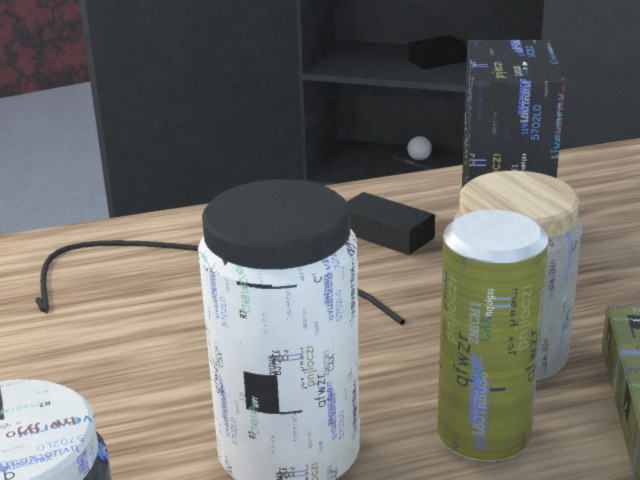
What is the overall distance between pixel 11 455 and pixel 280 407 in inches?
6.70

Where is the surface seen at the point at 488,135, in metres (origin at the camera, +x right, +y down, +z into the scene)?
(0.114, -0.071, 0.695)

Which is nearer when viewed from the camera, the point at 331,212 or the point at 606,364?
the point at 331,212

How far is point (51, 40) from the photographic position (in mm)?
3104

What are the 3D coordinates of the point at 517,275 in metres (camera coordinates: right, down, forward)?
(0.098, 0.018, 0.508)

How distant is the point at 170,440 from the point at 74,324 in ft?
0.497

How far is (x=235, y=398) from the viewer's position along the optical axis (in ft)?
1.717

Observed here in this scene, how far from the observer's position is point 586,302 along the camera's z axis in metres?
0.712

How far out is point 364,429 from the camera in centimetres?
59.7

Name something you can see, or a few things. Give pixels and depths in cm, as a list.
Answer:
- can (490, 333): 52.4 cm

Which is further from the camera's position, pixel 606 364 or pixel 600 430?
pixel 606 364

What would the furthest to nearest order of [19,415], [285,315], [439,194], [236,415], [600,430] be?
[439,194] > [600,430] > [236,415] > [285,315] > [19,415]

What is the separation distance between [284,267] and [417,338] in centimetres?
21.9

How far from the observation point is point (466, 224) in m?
0.530

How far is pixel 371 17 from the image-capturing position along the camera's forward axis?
5.497ft

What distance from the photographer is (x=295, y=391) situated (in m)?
0.512

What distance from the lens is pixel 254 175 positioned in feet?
5.129

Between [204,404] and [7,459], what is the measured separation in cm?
25.5
